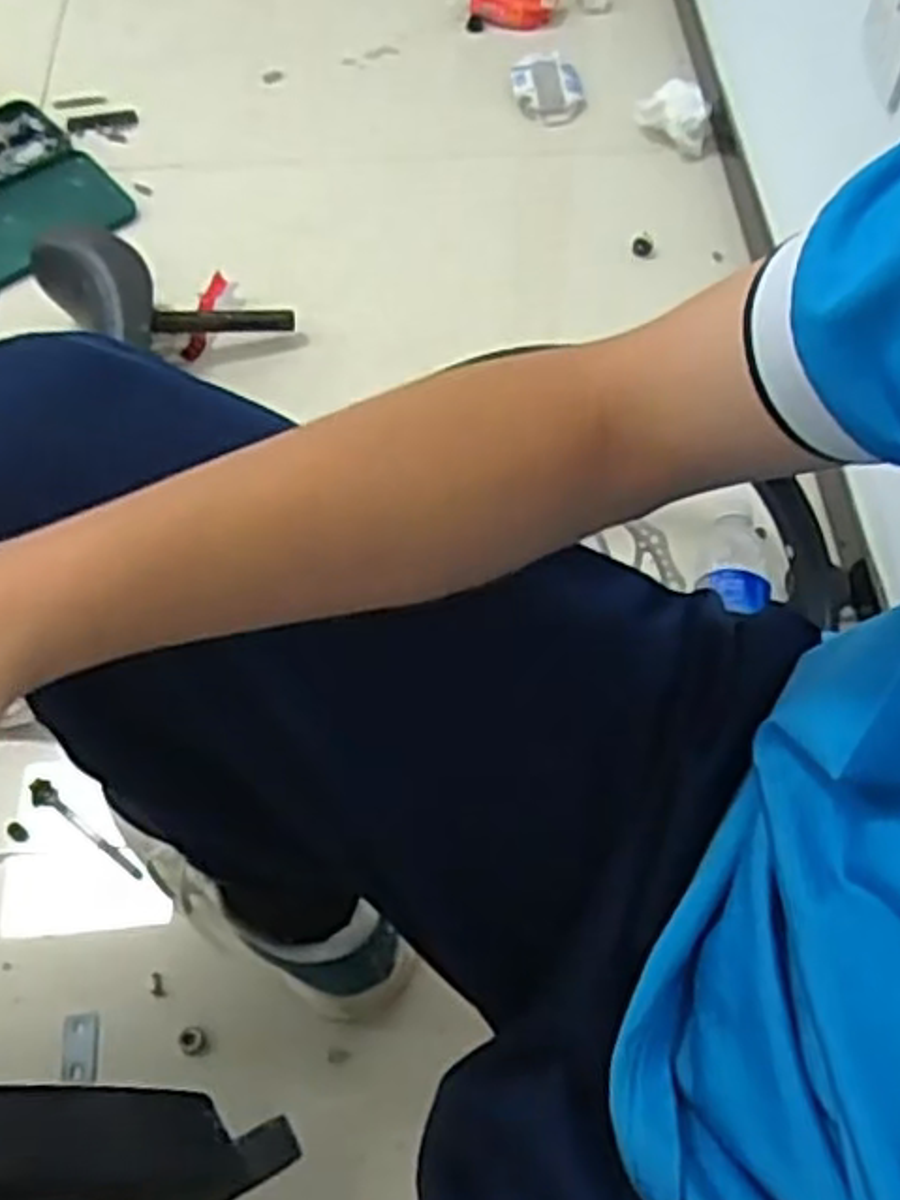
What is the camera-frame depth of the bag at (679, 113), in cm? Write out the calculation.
Edges: (682, 78), (682, 156)
Physical size across the line of sight ~ 8.8 cm
Size in the image = 156 - 78 = 78 px
Focal length ~ 1100 px
Depth = focal length * physical size / size in the image = 1100 * 8.8 / 78 = 124.1 cm
